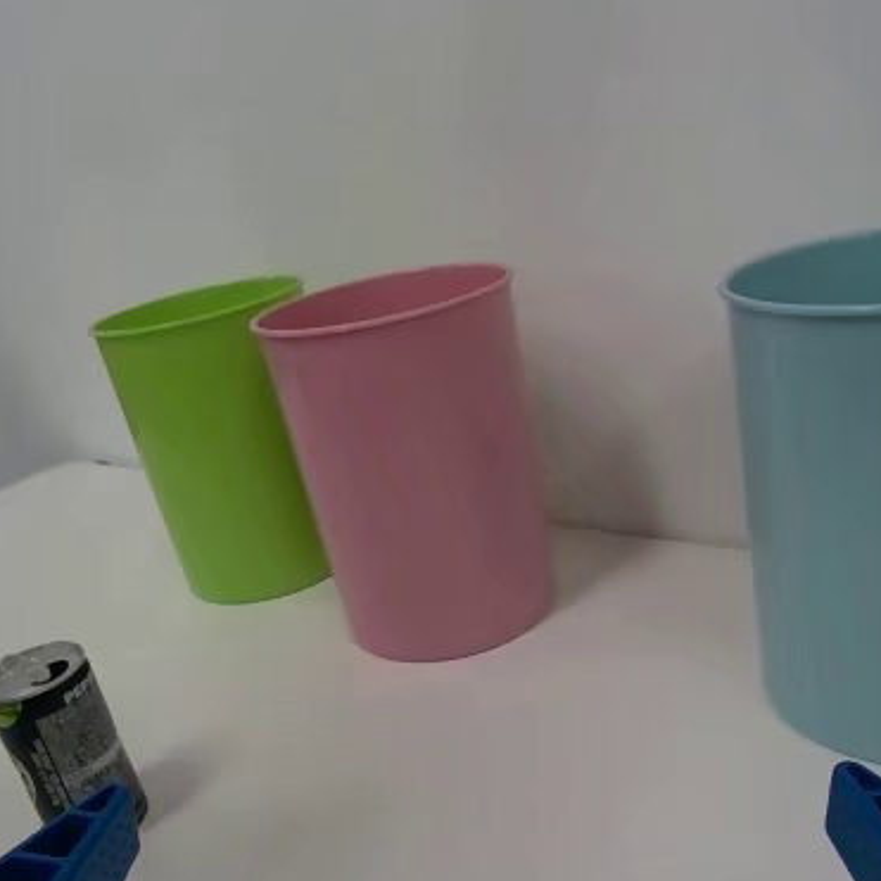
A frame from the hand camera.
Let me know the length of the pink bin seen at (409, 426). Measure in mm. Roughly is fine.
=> 267 millimeters
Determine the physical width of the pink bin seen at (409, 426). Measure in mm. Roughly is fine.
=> 140 millimeters
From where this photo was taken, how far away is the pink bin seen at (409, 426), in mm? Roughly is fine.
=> 537 millimeters
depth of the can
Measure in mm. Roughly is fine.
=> 455 millimeters
